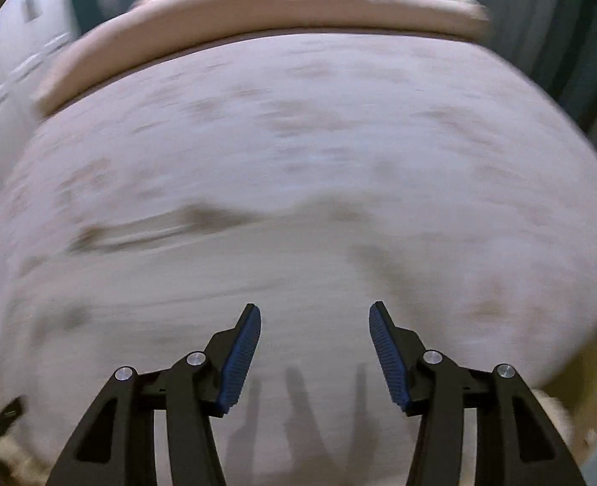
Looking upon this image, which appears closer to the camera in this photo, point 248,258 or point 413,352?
point 413,352

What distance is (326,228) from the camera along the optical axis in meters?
0.225

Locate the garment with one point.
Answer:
(230, 270)

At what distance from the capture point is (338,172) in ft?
0.842

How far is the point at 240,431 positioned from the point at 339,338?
100 millimetres

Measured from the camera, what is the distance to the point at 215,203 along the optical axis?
24.5 centimetres

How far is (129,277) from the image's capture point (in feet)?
0.686

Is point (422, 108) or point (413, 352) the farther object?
point (422, 108)

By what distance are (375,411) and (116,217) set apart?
0.321 metres

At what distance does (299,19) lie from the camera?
547 millimetres

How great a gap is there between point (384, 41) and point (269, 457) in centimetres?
79.8

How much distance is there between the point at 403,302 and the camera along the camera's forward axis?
184 millimetres

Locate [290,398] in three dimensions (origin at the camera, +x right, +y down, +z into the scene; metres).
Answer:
(-0.007, 0.107, 0.158)

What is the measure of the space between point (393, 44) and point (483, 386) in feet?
2.393

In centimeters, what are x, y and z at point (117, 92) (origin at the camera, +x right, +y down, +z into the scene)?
(-46.3, -37.0, 45.5)

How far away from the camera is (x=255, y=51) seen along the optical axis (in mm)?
467

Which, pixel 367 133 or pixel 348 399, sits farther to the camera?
pixel 367 133

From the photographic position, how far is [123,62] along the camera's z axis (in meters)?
0.513
